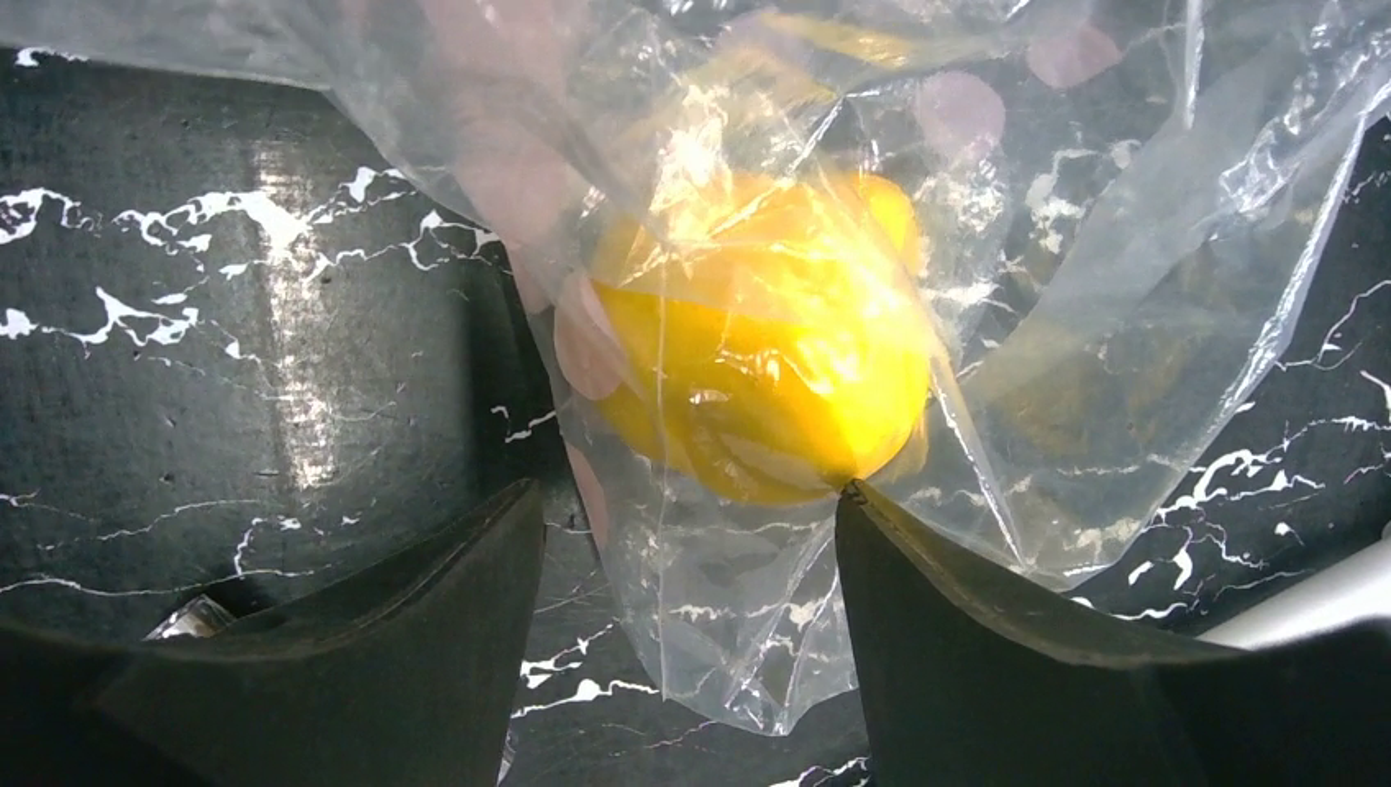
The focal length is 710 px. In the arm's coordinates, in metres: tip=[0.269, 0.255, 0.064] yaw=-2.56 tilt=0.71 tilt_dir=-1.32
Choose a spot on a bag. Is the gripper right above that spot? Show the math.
Bag: at (886, 222)
Where the gripper would land: (687, 491)
Error right in the image ≈ 0.039 m
Error up in the image ≈ 0.056 m
Image right, in the arm's axes = (cos(yaw), sin(yaw)) = (cos(-2.56), sin(-2.56)) = (-0.836, -0.549)
Image up, in the arm's axes = (-sin(yaw), cos(yaw)) = (0.549, -0.836)
Move = error right · image right + error up · image up = 0.039 · (-0.836, -0.549) + 0.056 · (0.549, -0.836) = (-0.002, -0.068) m
New position = tip + move = (0.269, 0.255) + (-0.002, -0.068) = (0.267, 0.187) m
Length of the move = √((-0.002)² + (-0.068)²) = 0.068 m
Lined up (within 0.02 m)? 0.068 ≥ 0.02, so no
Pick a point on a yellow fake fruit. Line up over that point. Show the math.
Yellow fake fruit: at (765, 312)
Where the gripper would land: (687, 491)
Error right in the image ≈ 0.008 m
Error up in the image ≈ 0.039 m
Image right, in the arm's axes = (cos(yaw), sin(yaw)) = (cos(-2.56), sin(-2.56)) = (-0.836, -0.549)
Image up, in the arm's axes = (-sin(yaw), cos(yaw)) = (0.549, -0.836)
Move = error right · image right + error up · image up = 0.008 · (-0.836, -0.549) + 0.039 · (0.549, -0.836) = (0.015, -0.037) m
New position = tip + move = (0.269, 0.255) + (0.015, -0.037) = (0.284, 0.218) m
Length of the move = √(0.015² + (-0.037)²) = 0.040 m
Lined up before moving (within 0.02 m)? 0.040 ≥ 0.02, so no
